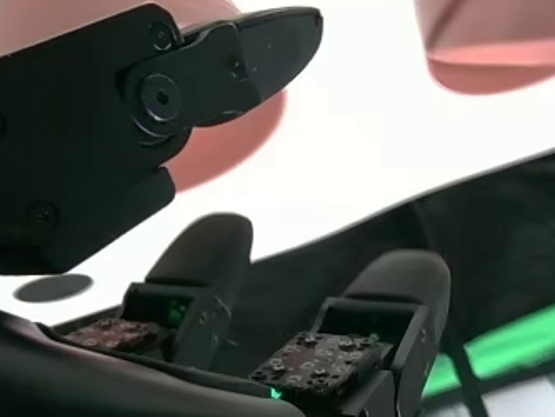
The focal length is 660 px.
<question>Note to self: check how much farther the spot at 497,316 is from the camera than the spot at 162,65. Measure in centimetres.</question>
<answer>82.5 cm</answer>
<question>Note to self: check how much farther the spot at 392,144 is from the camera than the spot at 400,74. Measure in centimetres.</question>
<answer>8.1 cm</answer>
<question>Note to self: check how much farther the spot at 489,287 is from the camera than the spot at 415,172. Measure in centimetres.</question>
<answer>41.1 cm</answer>
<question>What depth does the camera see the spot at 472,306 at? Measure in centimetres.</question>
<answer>94.0 cm</answer>
